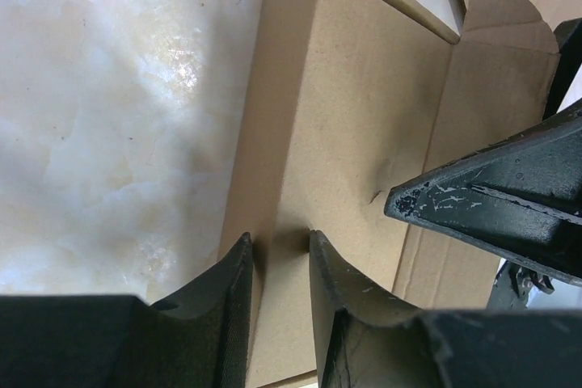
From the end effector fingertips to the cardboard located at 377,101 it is 75 millimetres.
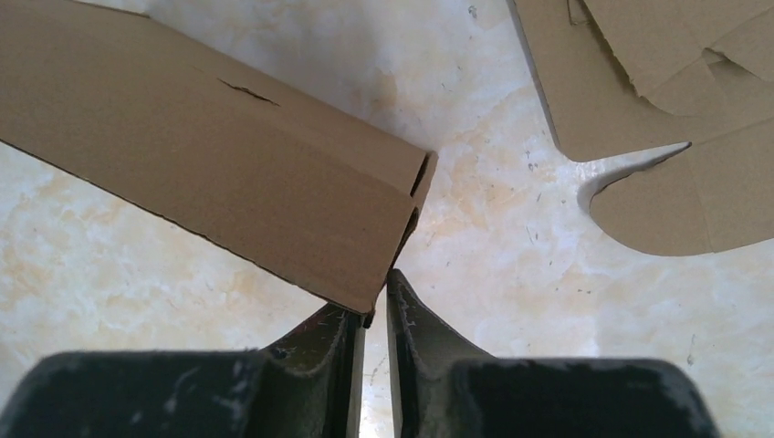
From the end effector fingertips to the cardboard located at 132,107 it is 101 millimetres.
